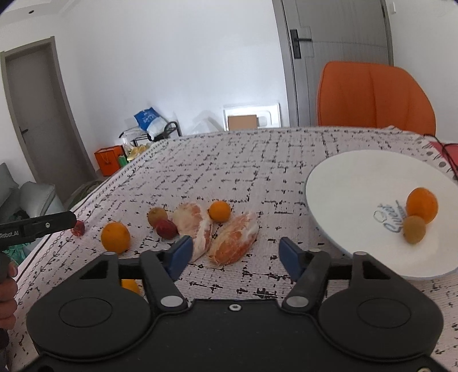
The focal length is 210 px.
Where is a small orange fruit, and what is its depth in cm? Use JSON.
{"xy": [220, 209], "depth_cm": 24.0}
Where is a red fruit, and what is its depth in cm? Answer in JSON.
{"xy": [166, 229], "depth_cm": 22.9}
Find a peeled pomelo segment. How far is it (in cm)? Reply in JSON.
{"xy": [191, 219], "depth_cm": 23.4}
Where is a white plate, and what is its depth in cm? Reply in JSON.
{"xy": [357, 193], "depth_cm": 22.9}
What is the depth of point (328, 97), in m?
0.57
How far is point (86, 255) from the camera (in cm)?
22.3
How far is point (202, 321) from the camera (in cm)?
4.9
